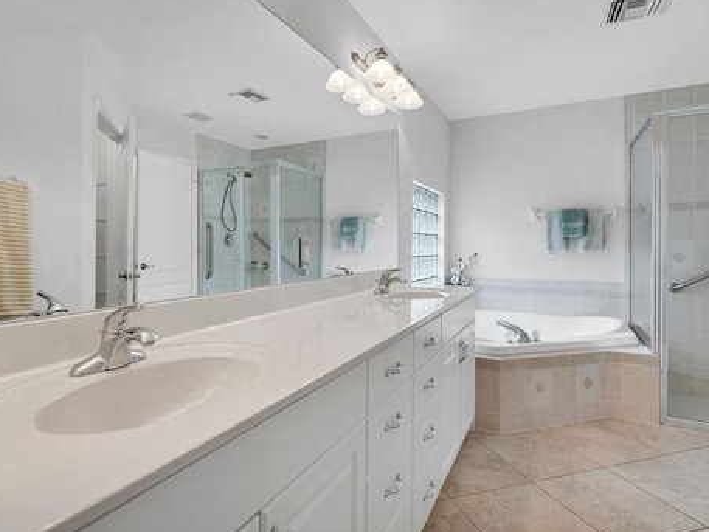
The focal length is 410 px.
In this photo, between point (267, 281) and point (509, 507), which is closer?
point (267, 281)

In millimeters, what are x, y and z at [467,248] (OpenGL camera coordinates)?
(1063, 171, -3882)

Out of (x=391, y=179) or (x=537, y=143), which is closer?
(x=391, y=179)

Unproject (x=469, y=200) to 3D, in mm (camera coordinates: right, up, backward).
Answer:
(1076, 624, -3856)

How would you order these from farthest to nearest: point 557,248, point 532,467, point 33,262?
point 557,248 > point 532,467 > point 33,262

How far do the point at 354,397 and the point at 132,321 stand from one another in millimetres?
561

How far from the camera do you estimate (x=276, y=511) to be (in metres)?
0.68

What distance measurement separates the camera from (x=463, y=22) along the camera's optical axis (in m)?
2.18

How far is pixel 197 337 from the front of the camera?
43.5 inches

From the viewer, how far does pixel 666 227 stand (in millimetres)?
2819

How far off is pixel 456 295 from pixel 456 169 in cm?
219

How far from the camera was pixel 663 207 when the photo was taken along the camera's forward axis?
9.25 ft

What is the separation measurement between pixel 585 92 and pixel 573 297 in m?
1.66

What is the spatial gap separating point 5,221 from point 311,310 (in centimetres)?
102

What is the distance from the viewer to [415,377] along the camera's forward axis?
52.6 inches

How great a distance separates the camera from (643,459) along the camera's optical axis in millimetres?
2259

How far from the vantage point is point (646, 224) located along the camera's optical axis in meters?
3.01

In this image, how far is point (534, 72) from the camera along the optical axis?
9.31 ft

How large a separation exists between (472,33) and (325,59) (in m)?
1.03

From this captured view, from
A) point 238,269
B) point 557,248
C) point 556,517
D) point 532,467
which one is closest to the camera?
point 238,269

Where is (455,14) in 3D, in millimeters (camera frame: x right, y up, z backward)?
(526, 1321, -2096)

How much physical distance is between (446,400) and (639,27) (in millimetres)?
2309

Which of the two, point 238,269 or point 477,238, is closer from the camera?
point 238,269
